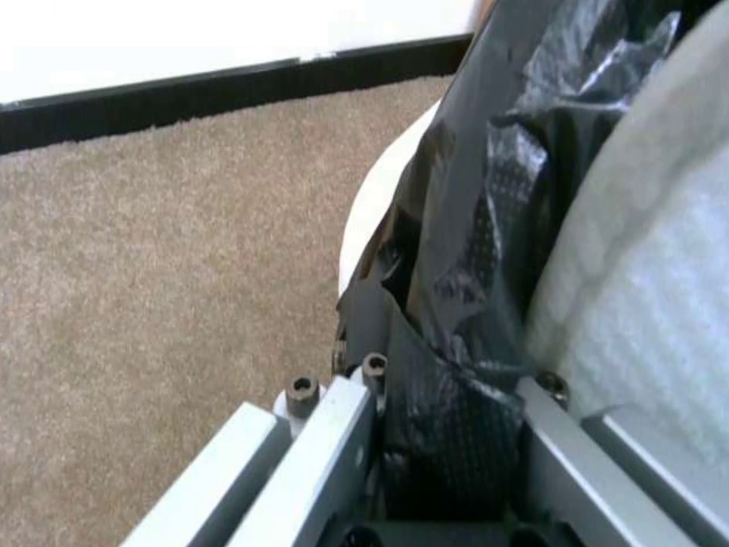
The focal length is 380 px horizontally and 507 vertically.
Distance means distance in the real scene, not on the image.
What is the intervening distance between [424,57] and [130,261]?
18.83 inches

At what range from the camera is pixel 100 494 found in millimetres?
343

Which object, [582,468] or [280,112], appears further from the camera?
[280,112]

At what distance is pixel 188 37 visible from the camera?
457mm

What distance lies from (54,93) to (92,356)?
248 mm

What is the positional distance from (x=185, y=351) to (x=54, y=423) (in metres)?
0.12

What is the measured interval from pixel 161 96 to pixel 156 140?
4.3cm

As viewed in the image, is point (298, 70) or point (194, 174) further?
point (298, 70)

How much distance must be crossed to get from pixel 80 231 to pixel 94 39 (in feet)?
0.54

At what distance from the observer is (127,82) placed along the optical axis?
46.7 cm

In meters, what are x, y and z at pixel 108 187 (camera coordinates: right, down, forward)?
(-0.317, -0.079, 0.462)

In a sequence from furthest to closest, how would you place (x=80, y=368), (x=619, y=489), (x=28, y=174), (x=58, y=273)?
(x=28, y=174)
(x=58, y=273)
(x=80, y=368)
(x=619, y=489)

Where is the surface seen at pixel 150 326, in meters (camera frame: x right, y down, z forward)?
(-0.233, 0.044, 0.407)

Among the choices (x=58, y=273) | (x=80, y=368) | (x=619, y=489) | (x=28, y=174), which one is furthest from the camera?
(x=28, y=174)

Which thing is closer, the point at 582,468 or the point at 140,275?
the point at 582,468

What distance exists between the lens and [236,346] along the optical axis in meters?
0.41

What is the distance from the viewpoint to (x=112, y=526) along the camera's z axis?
335mm

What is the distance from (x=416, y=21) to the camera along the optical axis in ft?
1.85

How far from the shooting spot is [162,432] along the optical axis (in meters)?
0.37

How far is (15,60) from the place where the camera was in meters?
0.41

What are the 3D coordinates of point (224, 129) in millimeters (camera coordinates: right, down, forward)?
(-195, -151, 523)

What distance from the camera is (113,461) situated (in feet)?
1.16

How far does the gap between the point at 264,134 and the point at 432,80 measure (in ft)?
0.95
